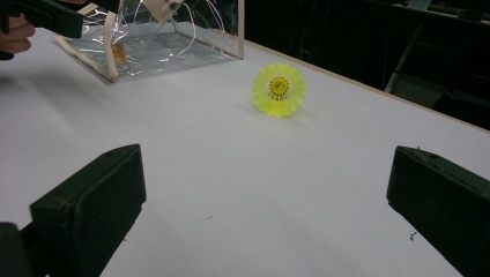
<question>which direction in depth does the bag at 172,42 travel to get to the yellow plastic shuttlecock: farther from the camera or closer to it? Format: JSON</question>
<answer>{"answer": "closer"}</answer>
<question>Which side of the image would the bag at 172,42 move toward on its way to the yellow plastic shuttlecock, the left or the right? Format: JSON</question>
<answer>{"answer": "right"}</answer>
<question>Quick check: is the yellow plastic shuttlecock too wide for fingers that open to 3cm? Format: JSON</question>
<answer>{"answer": true}</answer>
<question>In the image, going from the yellow plastic shuttlecock to the bag at 172,42, is the direction up or down? Format: JSON</question>
<answer>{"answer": "up"}</answer>
